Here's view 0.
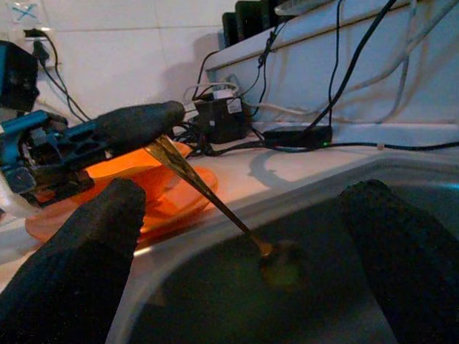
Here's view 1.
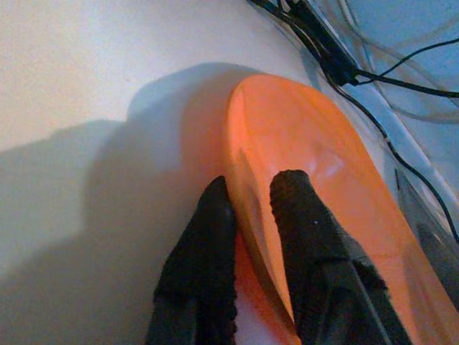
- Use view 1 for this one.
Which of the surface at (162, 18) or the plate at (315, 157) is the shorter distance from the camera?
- The surface at (162, 18).
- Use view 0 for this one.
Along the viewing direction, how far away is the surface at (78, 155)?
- 20 centimetres.
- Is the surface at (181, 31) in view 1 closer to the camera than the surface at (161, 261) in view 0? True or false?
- True.
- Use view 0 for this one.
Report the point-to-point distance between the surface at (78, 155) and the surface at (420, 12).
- 42 centimetres.
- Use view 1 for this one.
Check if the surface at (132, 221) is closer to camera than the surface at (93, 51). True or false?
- True.
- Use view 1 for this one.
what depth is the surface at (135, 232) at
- 8 centimetres.
